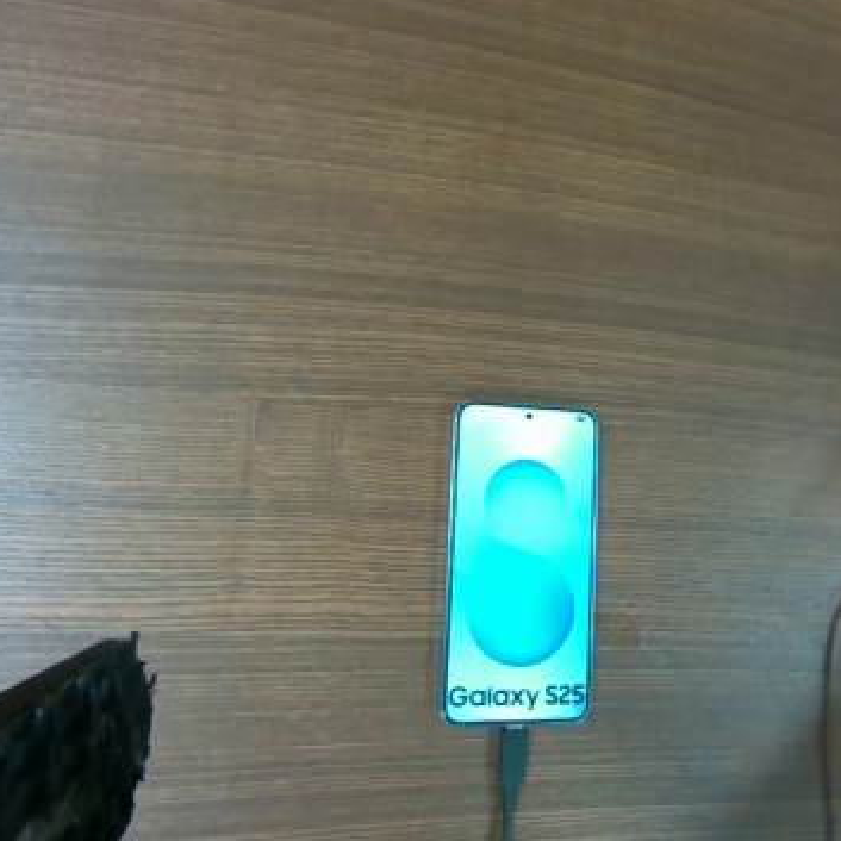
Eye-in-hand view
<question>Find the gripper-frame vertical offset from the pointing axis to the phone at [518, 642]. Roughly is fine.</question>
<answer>Go 7 inches down.</answer>
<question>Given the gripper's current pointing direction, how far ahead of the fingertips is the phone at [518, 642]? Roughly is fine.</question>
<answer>8 inches or so.</answer>
